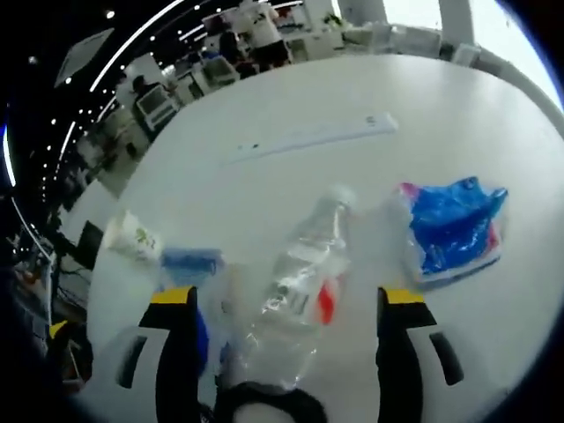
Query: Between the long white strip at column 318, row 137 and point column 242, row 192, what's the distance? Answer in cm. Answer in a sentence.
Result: They're about 14.0 cm apart.
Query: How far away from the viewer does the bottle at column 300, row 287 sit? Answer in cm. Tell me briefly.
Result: Roughly 10.8 cm.
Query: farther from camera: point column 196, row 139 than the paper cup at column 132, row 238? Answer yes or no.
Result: yes
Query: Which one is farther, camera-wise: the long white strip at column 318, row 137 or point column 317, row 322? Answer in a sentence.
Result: The long white strip at column 318, row 137 is more distant.
